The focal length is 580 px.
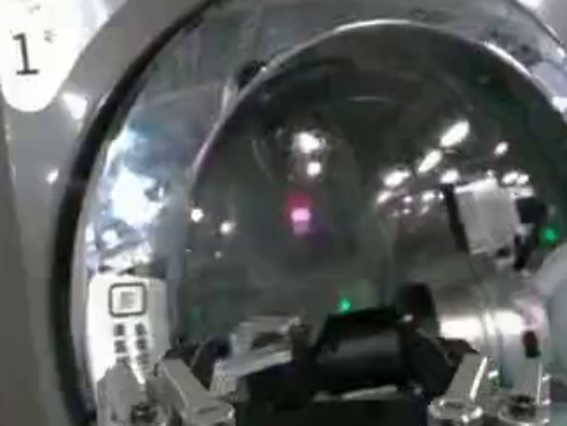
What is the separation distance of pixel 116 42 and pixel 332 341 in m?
0.28

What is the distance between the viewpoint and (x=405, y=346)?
0.31 m

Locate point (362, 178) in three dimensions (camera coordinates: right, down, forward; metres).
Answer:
(0.070, -0.030, 0.515)

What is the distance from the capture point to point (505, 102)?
0.54m

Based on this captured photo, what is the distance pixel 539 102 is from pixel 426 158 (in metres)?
0.12

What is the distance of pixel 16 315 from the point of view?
0.42 m

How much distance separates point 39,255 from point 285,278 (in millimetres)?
192

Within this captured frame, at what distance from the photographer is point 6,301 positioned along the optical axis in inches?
16.67

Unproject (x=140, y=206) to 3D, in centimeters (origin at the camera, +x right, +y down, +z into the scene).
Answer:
(-10.4, -0.4, 42.1)

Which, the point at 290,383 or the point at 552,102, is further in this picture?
the point at 552,102

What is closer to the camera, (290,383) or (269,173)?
(290,383)

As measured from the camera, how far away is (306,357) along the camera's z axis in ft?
1.03

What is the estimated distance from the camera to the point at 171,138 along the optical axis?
435 millimetres

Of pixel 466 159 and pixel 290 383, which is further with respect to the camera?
pixel 466 159

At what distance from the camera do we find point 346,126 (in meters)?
0.51

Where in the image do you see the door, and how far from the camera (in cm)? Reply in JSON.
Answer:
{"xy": [344, 168], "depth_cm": 51.0}

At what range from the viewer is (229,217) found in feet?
1.55
